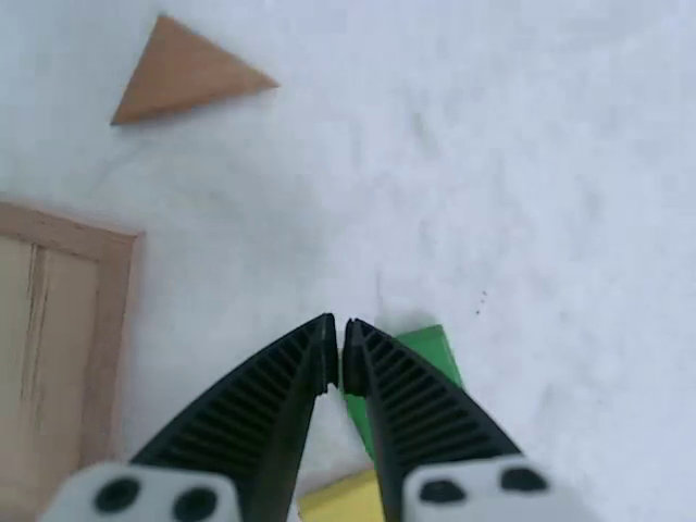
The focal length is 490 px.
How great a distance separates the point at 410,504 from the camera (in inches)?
2.87

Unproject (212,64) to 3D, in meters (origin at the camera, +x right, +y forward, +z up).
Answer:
(-0.041, 0.138, 0.055)

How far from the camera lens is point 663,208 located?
0.448 feet

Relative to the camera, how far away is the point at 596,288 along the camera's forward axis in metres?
0.144

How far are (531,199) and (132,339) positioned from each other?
133 millimetres

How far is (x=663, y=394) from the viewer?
0.149m

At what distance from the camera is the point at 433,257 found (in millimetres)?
146

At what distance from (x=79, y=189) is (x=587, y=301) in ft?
0.517

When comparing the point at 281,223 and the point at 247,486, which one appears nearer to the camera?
the point at 247,486

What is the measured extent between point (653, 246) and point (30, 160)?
0.187 metres

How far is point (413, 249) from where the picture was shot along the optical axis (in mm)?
146

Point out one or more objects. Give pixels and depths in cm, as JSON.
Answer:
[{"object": "yellow triangle", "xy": [343, 500], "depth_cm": 16.1}]

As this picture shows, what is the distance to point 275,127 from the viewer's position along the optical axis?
0.468 feet

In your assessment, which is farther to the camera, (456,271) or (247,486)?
(456,271)

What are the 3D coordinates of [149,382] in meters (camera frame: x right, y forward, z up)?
(-0.071, 0.165, -0.041)

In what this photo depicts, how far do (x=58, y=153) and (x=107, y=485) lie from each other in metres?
0.114

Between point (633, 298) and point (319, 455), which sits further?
point (319, 455)

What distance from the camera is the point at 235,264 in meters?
0.153
